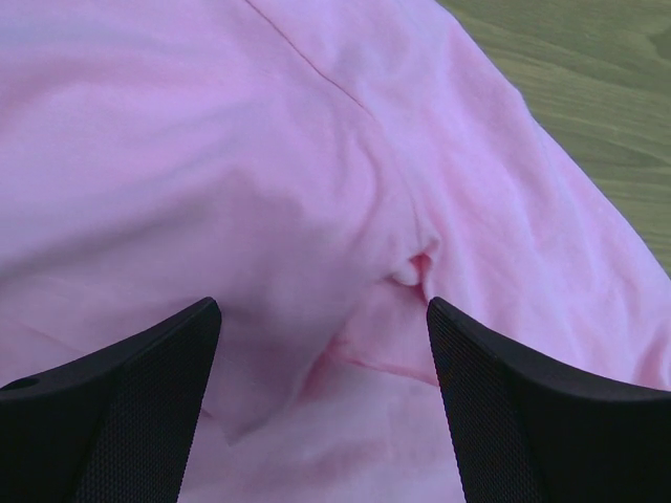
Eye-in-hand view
> how far is it point (588, 310) to point (569, 47)
Use inches. Reply in plain English.
Point (588, 310) and point (569, 47) are 5.6 inches apart.
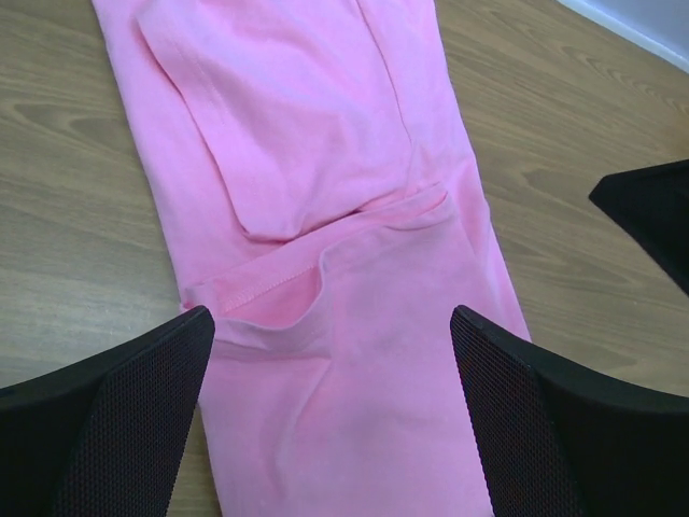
> how far is it point (364, 67) to point (78, 488)
Use inches. Reply in plain English.
Point (364, 67) and point (78, 488) are 12.3 inches apart.
